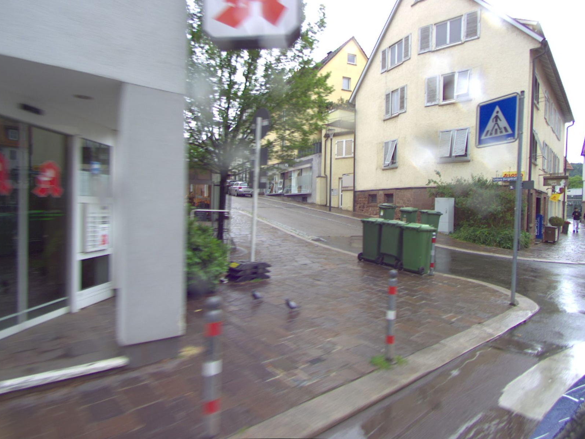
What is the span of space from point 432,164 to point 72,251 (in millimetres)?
16822

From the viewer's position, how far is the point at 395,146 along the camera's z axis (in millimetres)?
19571

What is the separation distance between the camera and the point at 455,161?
17.3 meters

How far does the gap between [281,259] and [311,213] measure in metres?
11.6

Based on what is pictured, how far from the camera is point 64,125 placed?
4.16 meters

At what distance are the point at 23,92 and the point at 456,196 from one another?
50.6ft

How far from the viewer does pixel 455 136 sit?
17.2m

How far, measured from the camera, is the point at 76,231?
438 cm

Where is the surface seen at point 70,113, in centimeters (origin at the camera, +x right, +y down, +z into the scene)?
(-263, -120, 421)

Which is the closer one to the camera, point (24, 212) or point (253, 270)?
point (24, 212)

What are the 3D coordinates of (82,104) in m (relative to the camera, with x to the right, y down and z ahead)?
(-2.32, -1.22, 3.93)

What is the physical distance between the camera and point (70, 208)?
14.1ft

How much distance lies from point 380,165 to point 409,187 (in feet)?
8.95

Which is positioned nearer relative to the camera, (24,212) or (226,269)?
(24,212)

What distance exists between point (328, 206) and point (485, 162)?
1151 cm

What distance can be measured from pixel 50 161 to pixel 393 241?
22.4ft

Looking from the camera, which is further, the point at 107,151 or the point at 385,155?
the point at 385,155

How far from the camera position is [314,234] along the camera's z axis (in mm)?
13520

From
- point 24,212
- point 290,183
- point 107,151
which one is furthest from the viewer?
point 290,183

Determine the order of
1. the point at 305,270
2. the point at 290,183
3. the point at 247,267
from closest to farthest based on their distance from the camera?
the point at 247,267 → the point at 305,270 → the point at 290,183

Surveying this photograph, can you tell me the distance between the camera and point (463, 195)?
14.8 metres

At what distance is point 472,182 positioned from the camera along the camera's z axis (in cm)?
1554

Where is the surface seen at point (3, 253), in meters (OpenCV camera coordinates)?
(-6.22, 0.71, 7.67)
